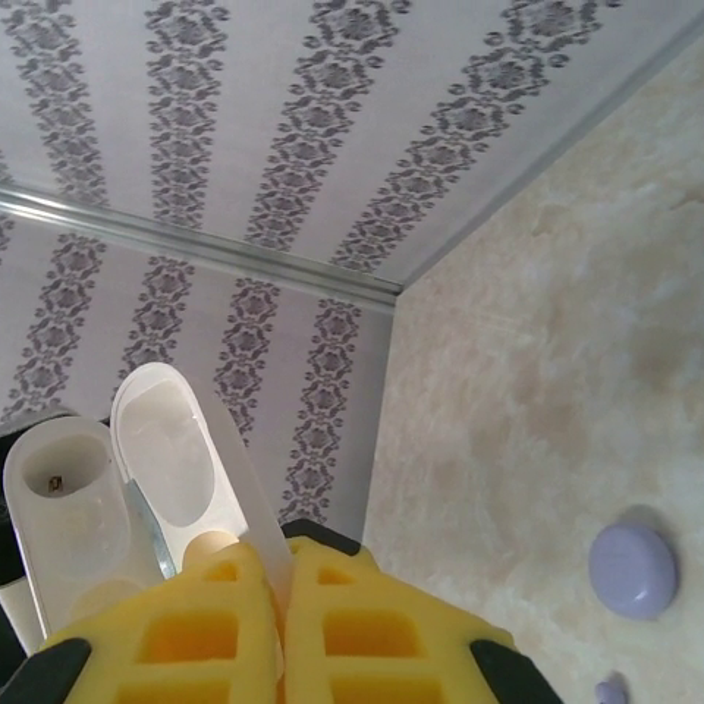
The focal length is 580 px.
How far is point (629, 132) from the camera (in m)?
0.411
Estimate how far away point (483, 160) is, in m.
0.583
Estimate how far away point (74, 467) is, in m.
0.138
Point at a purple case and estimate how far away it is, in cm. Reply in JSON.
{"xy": [632, 568], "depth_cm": 30.0}
